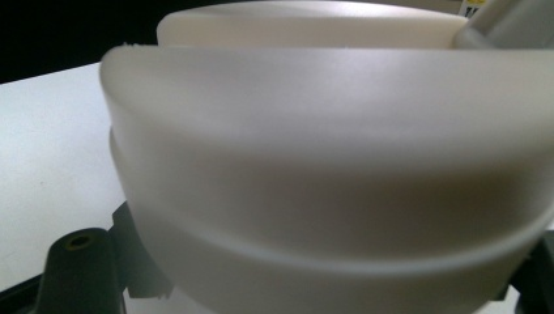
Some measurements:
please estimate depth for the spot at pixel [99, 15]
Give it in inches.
24.3
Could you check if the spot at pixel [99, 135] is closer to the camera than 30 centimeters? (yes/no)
Yes.
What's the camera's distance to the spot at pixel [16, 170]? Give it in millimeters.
197
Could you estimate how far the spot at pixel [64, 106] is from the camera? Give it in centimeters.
27.8
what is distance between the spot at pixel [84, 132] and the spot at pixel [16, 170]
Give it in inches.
2.2
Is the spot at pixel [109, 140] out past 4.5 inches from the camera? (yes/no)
Yes.
